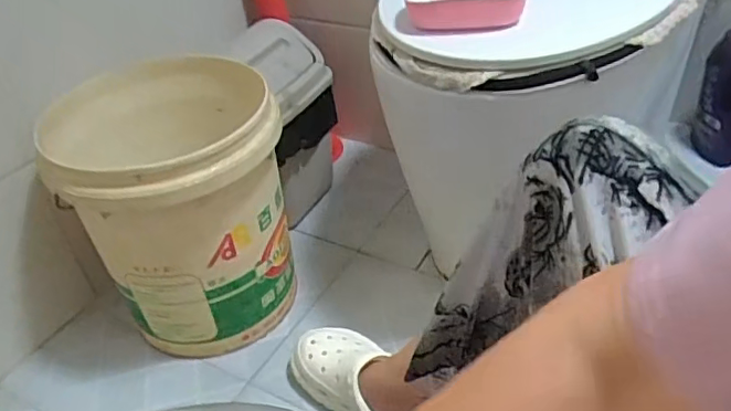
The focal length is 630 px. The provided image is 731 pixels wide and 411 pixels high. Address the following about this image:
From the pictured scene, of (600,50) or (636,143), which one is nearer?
(636,143)

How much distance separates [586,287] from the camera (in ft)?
0.870

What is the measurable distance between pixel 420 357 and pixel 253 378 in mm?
335

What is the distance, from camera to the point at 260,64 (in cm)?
100.2

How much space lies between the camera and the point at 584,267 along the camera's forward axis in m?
0.449

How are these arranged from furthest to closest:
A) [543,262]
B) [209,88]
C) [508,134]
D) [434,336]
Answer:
1. [209,88]
2. [508,134]
3. [434,336]
4. [543,262]

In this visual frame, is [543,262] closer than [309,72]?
Yes

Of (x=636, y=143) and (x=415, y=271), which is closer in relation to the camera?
(x=636, y=143)

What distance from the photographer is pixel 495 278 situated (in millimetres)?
556

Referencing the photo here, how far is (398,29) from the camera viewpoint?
0.669 metres

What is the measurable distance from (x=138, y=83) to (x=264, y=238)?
29.3cm

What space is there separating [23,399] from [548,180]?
80.4cm

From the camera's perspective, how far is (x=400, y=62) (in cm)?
67.8

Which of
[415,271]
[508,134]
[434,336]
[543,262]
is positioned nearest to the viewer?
[543,262]

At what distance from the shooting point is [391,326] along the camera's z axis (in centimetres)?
100.0

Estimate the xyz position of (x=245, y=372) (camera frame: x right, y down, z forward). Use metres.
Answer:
(-0.173, 0.242, 0.904)

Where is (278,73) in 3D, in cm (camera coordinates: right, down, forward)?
(-13.9, -21.2, 100.4)

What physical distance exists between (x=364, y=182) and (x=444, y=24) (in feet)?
2.025

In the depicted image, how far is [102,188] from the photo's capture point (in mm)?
703

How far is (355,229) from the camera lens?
1.134 m

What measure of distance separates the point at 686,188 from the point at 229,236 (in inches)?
21.19

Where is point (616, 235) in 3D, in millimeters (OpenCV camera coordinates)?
(175, 21, 437)

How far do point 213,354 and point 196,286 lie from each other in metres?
0.148
